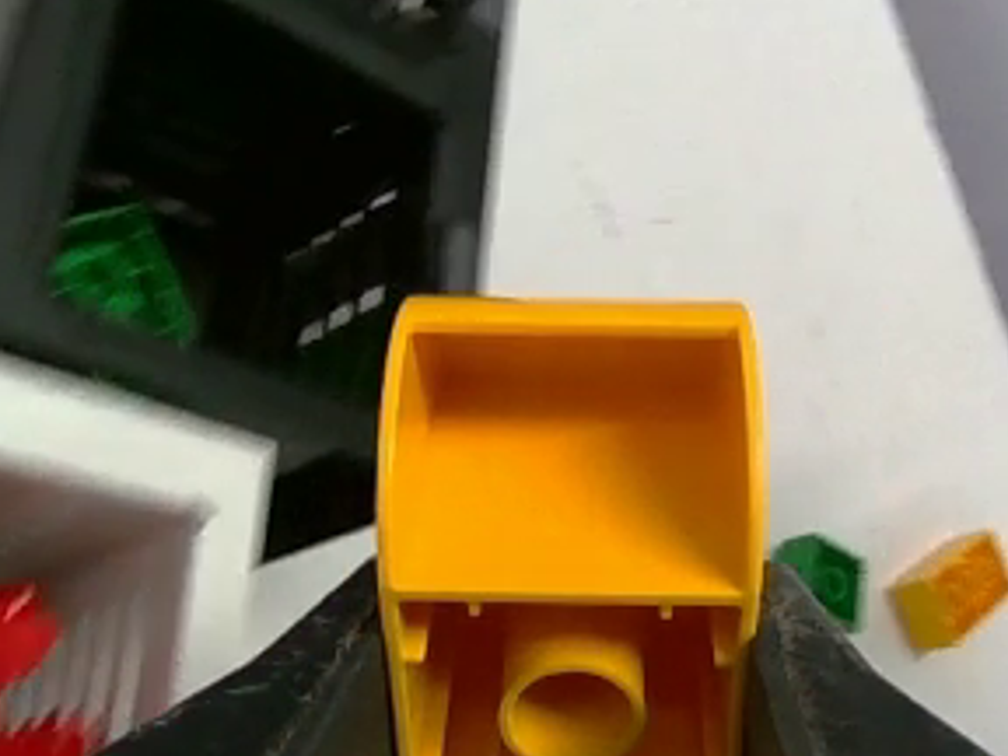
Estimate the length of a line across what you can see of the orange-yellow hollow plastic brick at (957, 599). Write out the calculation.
Physical size ≈ 3.8 cm
Opposite edges: (932, 549), (971, 627)
Size in the image = √((971 − 932)² + (627 − 549)²) = 87 px
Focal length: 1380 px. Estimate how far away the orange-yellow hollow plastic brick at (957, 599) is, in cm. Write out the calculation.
Depth = focal length × physical size ÷ size in the image = 1380 × 3.8 ÷ 87 = 60.3 cm
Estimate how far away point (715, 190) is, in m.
0.590
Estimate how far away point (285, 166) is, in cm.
32.7
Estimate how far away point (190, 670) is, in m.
0.235
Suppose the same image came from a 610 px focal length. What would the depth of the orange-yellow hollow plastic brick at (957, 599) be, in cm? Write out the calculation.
Depth = focal length × physical size ÷ size in the image = 610 × 3.8 ÷ 87 = 26.6 cm
